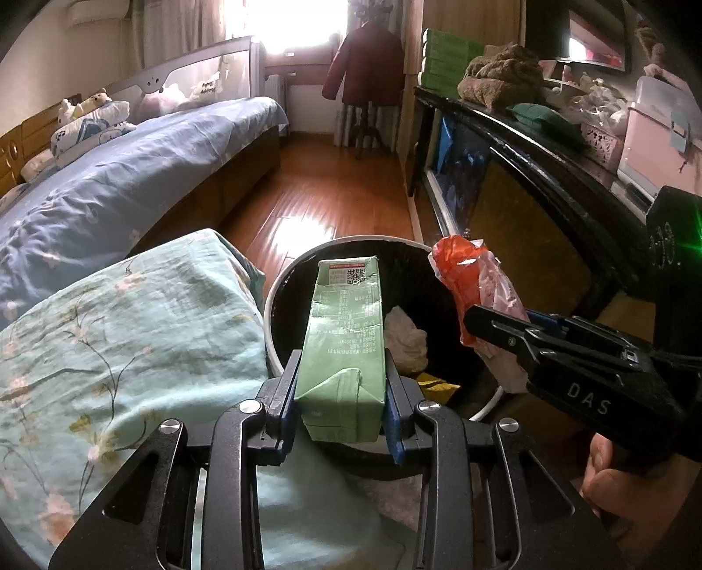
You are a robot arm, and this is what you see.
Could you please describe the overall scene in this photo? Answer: The photo shows a bedroom with a blue-covered bed on the left, a dark cabinet with assorted items on top along the right, and a bright window at the back. In the foreground, black gripper jaws hold a green carton over a bin, while a second gripper on the right holds a crumpled orange and white wrapper. A pale green floral fabric lies at the lower left.
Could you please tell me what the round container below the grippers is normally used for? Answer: It is a bin, normally used for collecting rubbish.
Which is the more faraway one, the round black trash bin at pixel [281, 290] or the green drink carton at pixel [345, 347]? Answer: the round black trash bin
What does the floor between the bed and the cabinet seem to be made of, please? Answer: It seems to be made of glossy reddish-brown wood or wood-look boards.
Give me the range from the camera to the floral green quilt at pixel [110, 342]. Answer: 197 millimeters
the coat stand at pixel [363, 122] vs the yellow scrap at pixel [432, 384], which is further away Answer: the coat stand
